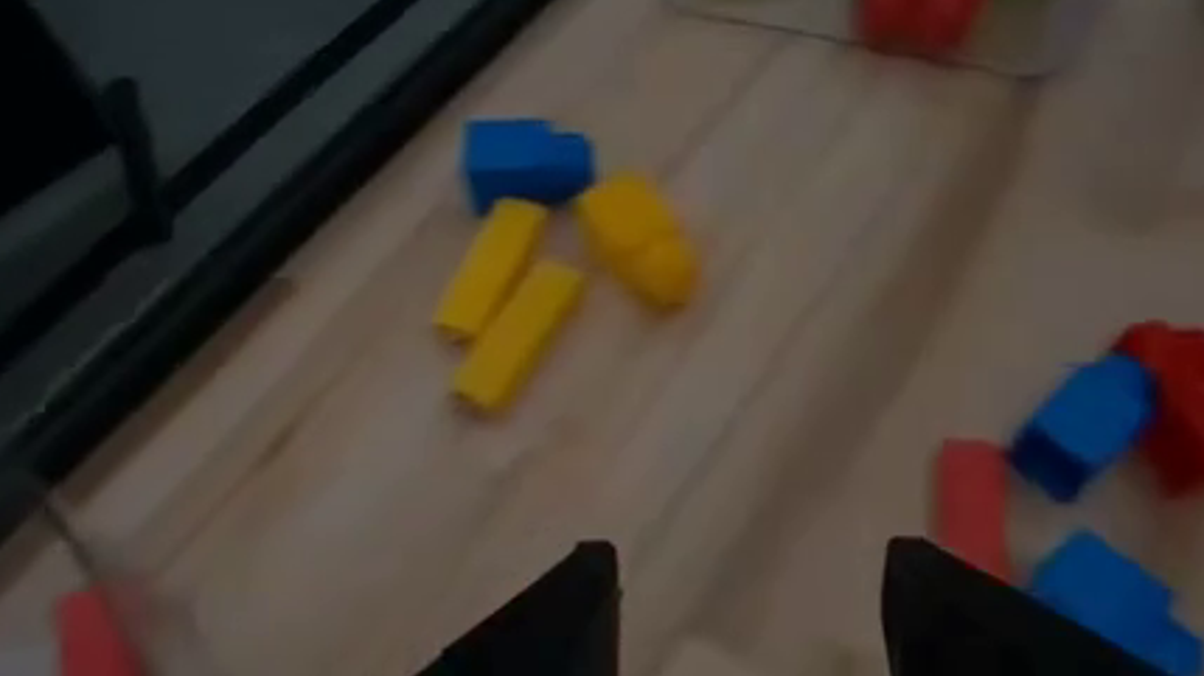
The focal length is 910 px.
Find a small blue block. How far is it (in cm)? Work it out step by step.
Position in the image: (1087, 422)
Edges: (1033, 478), (1143, 369)
Apparent span = sqrt((1143 - 1033)^2 + (478 - 369)^2) = 155 px
True span: about 6.0 cm
Distance from the camera = focal length * true span / apparent span = 910 * 6.0 / 155 = 35.2 cm
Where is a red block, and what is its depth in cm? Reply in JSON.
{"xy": [969, 461], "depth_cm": 35.0}
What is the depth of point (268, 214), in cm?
42.2
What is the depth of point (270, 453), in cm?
37.7
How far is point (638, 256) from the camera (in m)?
0.391
